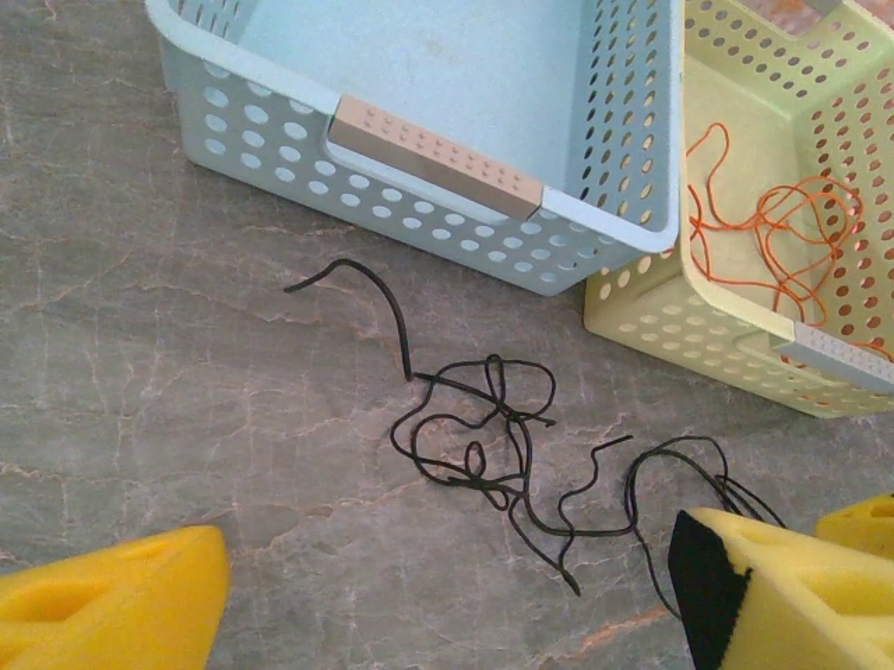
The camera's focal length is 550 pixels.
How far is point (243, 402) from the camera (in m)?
0.22
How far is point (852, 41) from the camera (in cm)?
39.7
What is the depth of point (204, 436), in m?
0.21
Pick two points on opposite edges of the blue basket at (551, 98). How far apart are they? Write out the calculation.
Physical size ~ 21.5 cm
Edge pixels: (185, 147), (679, 147)
Size in the image = 679 - 185 = 494 px
